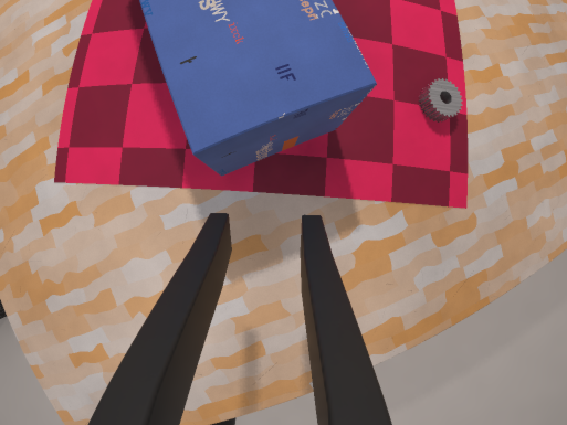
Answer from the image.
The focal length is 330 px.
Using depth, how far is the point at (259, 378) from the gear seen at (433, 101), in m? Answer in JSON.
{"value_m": 0.259}
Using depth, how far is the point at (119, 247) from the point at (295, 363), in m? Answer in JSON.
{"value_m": 0.166}
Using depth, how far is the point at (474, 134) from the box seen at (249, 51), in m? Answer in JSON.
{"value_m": 0.213}
